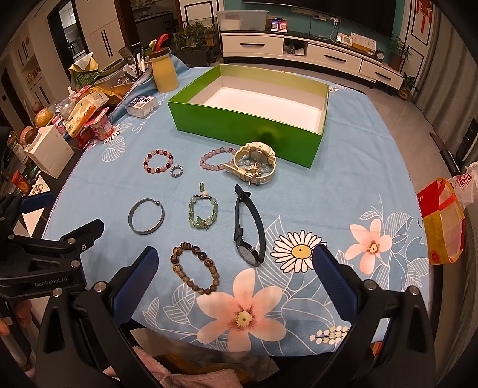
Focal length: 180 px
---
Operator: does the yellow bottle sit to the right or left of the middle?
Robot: Left
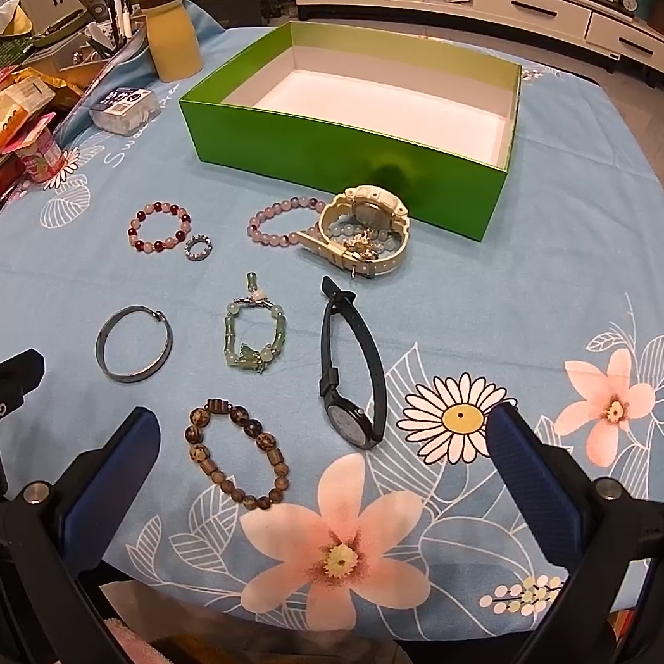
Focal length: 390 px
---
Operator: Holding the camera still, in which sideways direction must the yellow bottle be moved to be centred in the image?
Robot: Right
